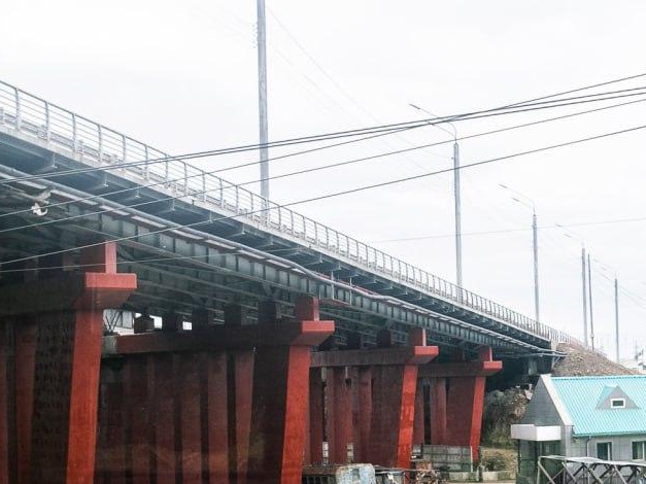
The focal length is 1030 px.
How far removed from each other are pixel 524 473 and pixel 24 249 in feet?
124

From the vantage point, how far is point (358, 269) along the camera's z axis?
2048 inches

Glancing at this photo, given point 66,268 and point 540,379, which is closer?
point 66,268

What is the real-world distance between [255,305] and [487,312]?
24021 mm

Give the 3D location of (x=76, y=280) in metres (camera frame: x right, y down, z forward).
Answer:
(-7.35, 1.16, 30.61)

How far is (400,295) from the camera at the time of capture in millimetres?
61477

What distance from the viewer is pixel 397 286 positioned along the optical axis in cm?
5857

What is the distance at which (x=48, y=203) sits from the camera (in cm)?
2870

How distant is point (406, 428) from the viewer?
6208 centimetres

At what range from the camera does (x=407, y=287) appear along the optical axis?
196 feet

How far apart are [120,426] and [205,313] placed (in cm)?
797

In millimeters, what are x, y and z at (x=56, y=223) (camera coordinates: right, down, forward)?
(-8039, -530, 30988)

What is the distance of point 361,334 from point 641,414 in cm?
1918

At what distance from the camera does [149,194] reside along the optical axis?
33115mm

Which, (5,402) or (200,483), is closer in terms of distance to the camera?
(5,402)

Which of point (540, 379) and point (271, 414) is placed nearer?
point (271, 414)

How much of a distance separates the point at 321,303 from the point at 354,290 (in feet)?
6.05

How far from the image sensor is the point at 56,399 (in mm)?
30672

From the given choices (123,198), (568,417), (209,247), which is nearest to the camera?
(123,198)

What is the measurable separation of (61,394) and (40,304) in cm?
309

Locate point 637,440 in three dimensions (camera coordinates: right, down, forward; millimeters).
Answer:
(18979, 11987, 61453)

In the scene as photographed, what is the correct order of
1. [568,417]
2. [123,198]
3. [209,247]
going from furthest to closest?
1. [568,417]
2. [209,247]
3. [123,198]

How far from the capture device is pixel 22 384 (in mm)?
33071
